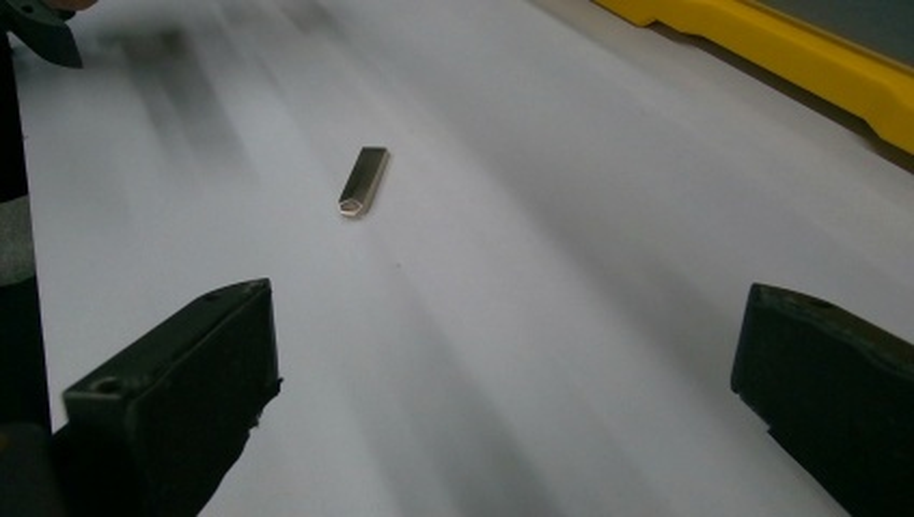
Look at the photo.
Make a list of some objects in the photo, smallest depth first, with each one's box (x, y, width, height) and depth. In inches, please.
yellow plastic tray: [595, 0, 319, 153]; 6.5 in
small silver metal bar: [338, 146, 52, 72]; 7.8 in

